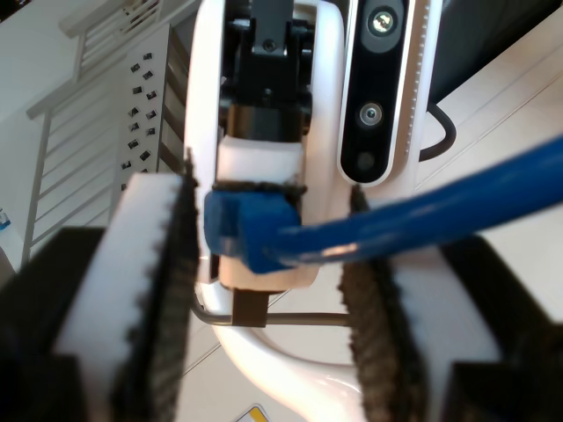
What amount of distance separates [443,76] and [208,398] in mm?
1147

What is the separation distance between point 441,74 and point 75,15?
248.0 centimetres

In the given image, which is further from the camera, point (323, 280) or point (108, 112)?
point (108, 112)

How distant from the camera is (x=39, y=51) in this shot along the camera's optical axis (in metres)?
3.152

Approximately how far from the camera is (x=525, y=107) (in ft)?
5.624

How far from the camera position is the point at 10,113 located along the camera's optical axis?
3.075 meters

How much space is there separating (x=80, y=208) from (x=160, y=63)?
96.7cm

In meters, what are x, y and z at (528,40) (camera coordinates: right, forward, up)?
(0.784, 1.761, 0.552)

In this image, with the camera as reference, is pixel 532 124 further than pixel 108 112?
No

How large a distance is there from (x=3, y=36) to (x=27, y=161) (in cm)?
83.5

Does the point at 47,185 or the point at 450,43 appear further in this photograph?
the point at 47,185

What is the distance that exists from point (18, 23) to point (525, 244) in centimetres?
307.3

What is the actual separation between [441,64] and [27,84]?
2.530 meters

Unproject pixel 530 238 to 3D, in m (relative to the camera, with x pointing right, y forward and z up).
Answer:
(0.706, 1.575, -0.086)

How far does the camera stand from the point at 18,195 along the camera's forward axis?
9.539ft

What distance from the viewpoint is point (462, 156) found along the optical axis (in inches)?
66.65

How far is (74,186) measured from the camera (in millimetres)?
2892

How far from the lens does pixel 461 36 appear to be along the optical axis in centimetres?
140.7

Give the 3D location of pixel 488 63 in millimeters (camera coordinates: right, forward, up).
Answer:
(656, 1763, 475)

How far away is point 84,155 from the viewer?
294.1 centimetres

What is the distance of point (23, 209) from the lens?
9.417 ft
